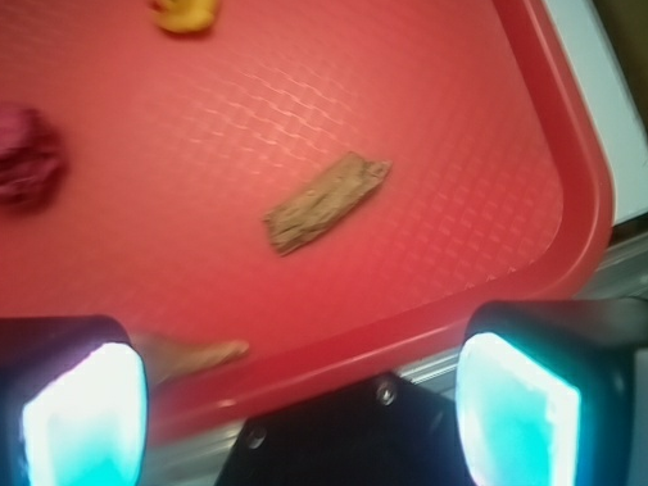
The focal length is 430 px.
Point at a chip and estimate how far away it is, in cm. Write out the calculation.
Position in the image: (326, 204)
Edge pixels: (269, 242), (380, 160)
Size in pixels = √((380 - 269)² + (242 - 160)²) = 138 px
Real size ≈ 7.0 cm
Distance from the camera = focal length · real size / size in pixels = 430 · 7.0 / 138 = 21.8 cm
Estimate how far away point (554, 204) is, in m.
0.219
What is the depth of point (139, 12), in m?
0.226
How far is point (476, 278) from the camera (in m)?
0.212
